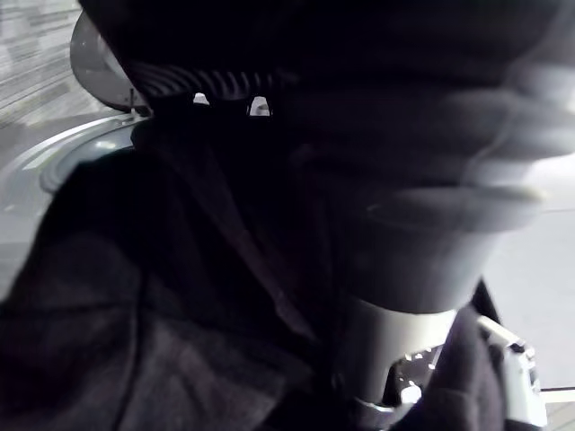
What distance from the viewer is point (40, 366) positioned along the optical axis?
8.0cm

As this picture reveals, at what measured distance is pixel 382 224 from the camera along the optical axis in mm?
64

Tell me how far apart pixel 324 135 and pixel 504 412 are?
11.4 centimetres

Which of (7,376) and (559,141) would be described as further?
(7,376)

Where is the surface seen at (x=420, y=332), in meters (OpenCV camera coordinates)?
(0.033, 0.028, 0.070)

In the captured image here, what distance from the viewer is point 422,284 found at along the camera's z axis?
0.224 feet

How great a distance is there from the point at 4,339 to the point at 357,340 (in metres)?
0.106

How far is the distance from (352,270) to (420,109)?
42 millimetres

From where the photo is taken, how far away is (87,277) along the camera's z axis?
9.3 cm

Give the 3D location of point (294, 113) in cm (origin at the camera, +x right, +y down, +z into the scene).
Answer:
(0.0, -2.7, 6.6)

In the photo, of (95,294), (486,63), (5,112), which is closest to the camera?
(486,63)

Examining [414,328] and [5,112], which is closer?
[414,328]

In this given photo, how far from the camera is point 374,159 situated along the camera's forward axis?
6.0 cm

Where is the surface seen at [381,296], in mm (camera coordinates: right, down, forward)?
(23, 19, 72)

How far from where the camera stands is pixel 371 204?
6.4cm

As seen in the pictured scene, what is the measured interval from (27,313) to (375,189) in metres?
0.111

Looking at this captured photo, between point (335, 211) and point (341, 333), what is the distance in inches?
1.53

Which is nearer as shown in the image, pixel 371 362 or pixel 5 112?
pixel 371 362

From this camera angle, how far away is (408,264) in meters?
0.066

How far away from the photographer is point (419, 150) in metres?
0.058

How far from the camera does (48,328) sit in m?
0.084

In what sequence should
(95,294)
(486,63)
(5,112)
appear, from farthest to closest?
(5,112) → (95,294) → (486,63)
